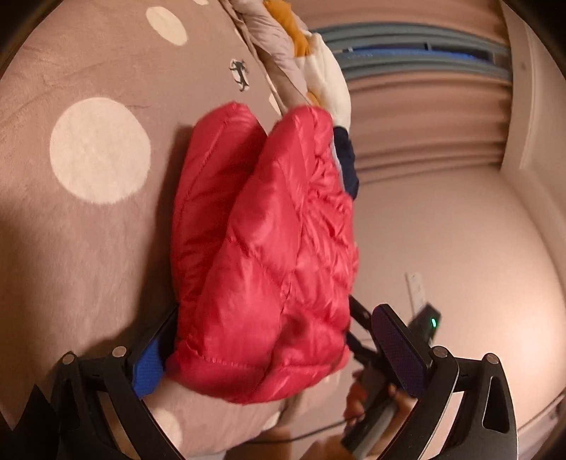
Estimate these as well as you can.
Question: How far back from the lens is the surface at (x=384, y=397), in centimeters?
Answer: 17.4 cm

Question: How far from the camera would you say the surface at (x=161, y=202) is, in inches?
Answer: 4.6 in

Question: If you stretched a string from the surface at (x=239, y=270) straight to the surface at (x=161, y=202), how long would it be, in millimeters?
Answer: 77 mm

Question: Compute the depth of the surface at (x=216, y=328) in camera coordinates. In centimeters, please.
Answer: 7.1 cm

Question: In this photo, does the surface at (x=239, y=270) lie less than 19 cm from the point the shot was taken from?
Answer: yes

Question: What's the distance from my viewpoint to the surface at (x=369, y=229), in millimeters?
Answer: 1395 mm

